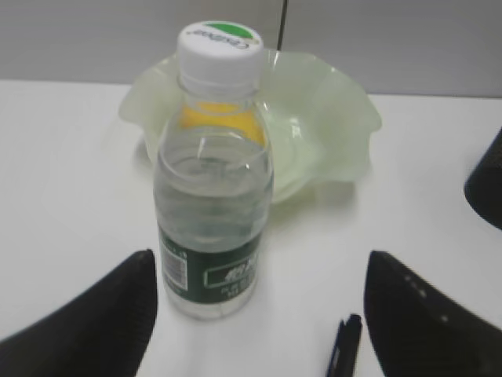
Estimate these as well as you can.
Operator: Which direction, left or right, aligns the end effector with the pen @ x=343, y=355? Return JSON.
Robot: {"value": "right"}
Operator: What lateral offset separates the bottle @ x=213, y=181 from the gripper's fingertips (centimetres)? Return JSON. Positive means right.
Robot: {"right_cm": -2.0}
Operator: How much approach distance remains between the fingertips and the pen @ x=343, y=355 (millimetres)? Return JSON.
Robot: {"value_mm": 72}
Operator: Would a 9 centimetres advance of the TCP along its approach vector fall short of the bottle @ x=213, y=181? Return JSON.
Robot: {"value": false}
